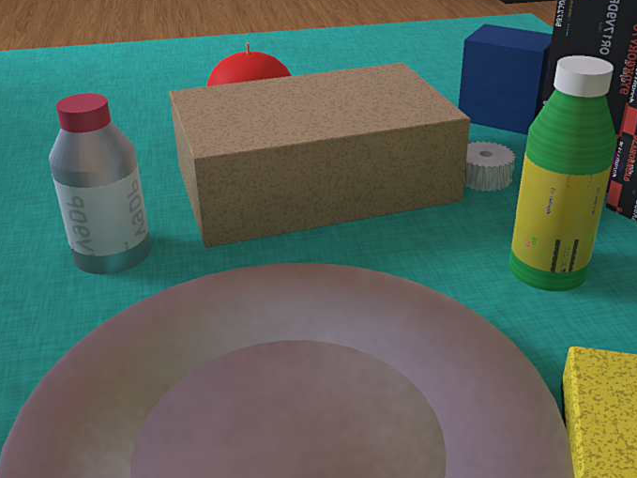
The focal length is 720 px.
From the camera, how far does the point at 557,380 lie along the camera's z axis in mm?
391

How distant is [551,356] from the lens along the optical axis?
0.407 meters

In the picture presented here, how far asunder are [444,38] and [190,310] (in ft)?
1.907

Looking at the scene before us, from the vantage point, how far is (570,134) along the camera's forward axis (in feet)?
1.316

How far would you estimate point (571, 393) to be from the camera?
0.347 metres

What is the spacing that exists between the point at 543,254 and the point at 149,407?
0.812 feet

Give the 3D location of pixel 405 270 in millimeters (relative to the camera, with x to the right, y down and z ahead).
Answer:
(58, 21, 477)

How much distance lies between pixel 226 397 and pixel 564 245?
0.219m

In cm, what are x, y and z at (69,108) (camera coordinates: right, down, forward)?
(-14.8, -7.8, 43.4)

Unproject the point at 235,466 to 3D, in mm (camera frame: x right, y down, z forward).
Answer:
(-39, 107, 344)

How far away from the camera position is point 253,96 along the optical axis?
0.551 meters

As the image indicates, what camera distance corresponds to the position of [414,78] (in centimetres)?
57.7

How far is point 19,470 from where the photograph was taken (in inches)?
12.94

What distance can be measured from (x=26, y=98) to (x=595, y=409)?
24.49 inches

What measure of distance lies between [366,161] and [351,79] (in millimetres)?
103

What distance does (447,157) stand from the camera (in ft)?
1.719

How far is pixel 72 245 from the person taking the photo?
1.564ft
